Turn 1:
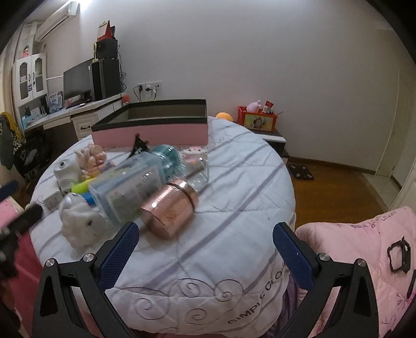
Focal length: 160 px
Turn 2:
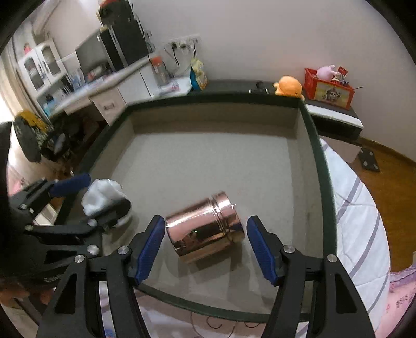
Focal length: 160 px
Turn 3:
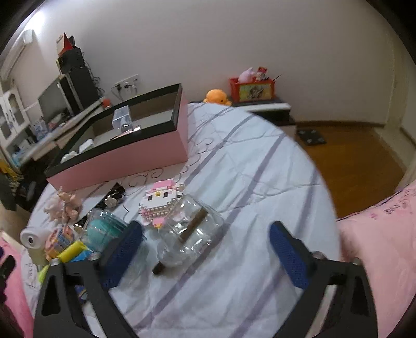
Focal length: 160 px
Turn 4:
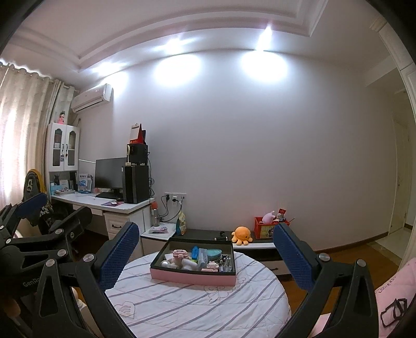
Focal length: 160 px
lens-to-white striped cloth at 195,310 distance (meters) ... 0.317
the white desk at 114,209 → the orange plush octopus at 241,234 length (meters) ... 1.134
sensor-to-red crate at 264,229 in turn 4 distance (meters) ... 1.375
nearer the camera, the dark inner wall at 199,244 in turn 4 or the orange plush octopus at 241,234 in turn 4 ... dark inner wall
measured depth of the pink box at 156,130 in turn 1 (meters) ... 0.312
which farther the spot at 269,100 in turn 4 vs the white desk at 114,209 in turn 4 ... spot at 269,100 in turn 4
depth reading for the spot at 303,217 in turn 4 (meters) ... 1.511
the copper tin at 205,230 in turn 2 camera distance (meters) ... 0.106
